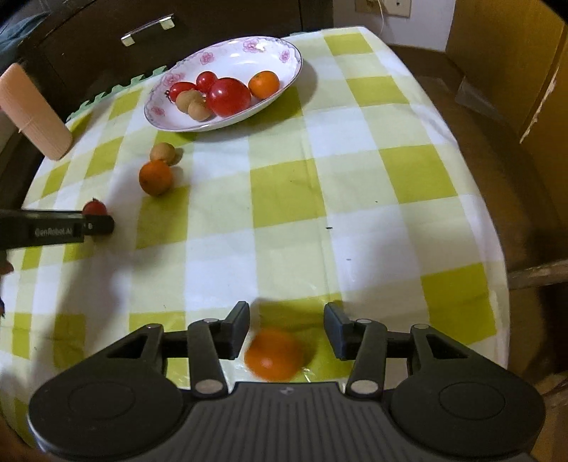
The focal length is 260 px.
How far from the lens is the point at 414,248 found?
177 mm

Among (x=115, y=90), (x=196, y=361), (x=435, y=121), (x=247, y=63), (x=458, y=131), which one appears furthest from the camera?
(x=458, y=131)

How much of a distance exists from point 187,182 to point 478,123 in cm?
79.1

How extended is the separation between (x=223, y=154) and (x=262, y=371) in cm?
19.2

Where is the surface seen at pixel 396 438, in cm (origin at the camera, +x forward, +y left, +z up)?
(3.9, -2.2, -3.8)

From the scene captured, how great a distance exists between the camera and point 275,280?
0.608ft

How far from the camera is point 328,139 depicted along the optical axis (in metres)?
0.22

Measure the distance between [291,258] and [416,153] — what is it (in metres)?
0.15

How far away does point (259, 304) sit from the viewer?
0.18 meters

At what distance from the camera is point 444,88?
652 mm

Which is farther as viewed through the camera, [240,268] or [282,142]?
[282,142]

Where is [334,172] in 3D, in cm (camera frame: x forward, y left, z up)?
(21.1, -4.0, 6.2)

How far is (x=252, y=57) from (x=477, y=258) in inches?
13.19

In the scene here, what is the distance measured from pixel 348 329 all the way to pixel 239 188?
0.515ft

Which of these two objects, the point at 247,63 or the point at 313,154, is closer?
the point at 313,154

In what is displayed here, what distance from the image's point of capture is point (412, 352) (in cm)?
7.8

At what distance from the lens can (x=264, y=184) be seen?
216mm

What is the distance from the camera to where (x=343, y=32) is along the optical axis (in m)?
0.28

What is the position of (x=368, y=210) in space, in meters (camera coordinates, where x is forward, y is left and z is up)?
(0.194, -0.063, 0.028)

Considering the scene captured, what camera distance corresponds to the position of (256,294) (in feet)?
0.60

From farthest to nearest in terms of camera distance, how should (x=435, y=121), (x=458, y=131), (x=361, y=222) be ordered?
1. (x=458, y=131)
2. (x=435, y=121)
3. (x=361, y=222)

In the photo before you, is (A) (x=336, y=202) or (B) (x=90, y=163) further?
(B) (x=90, y=163)

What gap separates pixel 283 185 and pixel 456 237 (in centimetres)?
14.6
